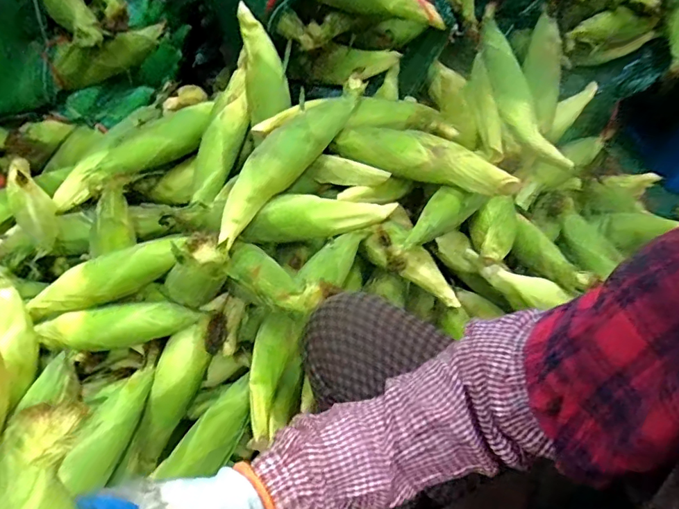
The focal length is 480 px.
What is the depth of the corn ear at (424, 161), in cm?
74.1
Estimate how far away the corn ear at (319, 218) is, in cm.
74.2
